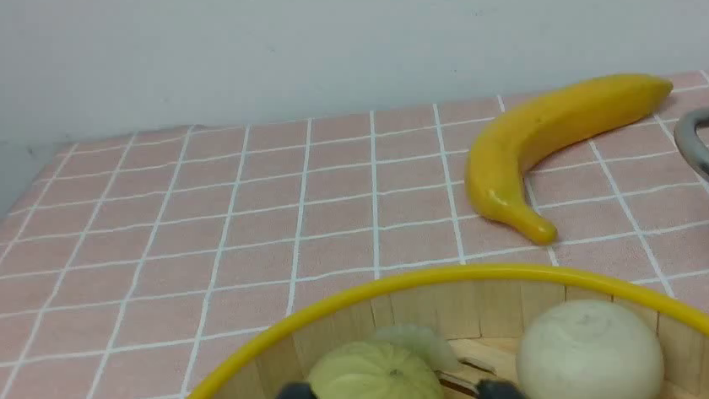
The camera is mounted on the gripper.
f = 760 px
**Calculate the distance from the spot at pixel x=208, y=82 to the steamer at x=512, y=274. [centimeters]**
34.1 centimetres

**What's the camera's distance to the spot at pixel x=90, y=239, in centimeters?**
47.9 centimetres

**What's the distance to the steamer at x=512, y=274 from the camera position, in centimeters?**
32.7 centimetres

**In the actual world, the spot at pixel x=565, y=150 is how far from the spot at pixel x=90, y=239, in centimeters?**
30.2 centimetres

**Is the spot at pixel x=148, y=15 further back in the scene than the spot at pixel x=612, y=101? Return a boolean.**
true

